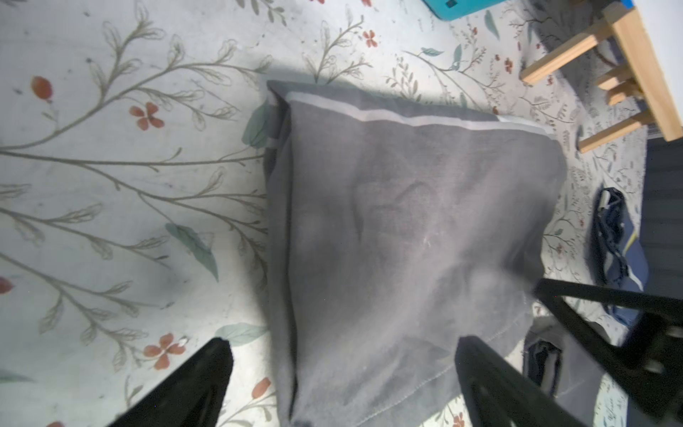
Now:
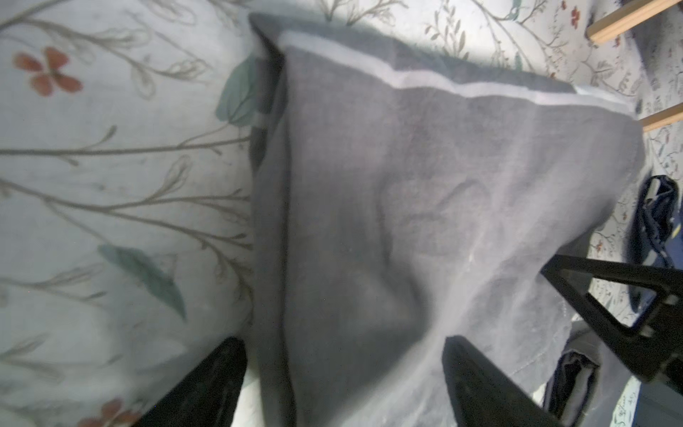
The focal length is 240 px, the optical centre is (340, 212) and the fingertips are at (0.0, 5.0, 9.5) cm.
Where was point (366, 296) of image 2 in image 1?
[344, 261]
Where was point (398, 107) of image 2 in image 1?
[363, 133]
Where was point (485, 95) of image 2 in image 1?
[426, 124]
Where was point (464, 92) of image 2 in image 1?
[411, 122]
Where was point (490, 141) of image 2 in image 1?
[432, 155]
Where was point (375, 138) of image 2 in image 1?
[347, 153]
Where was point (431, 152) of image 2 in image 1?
[388, 163]
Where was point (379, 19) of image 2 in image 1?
[351, 76]
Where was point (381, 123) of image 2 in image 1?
[351, 143]
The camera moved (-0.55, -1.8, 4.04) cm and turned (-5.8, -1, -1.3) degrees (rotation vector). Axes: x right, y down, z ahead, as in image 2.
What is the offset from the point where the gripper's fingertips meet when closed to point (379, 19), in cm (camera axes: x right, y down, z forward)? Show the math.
Match in image 1: (351, 76)
Lens distortion: small
Without the rotation = (351, 76) rotated by (5.8, 1, 1.3) degrees = (360, 42)
Disparity in y = 42 - 19 = 23 px
Pixels from centre = 42 - 212 = -170 px
Depth = (focal length * move down - pixels from centre * move ahead) / disparity = (240 * (-1.8) - (-170) * 4.04) / 23 = (-432 - (-686.8)) / 23 = 254.8 / 23 = 11.1 cm
Right of the camera ~ 1.8 cm
Down from the camera ~ -8.4 cm
From the fingertips = (right, down, depth) - fingertips = (1.8, -8.4, 11.1) - (0.0, 5.0, 9.5) = (1.8, -13.4, 1.6) cm
If I closed now, would that point be between the fingertips? no
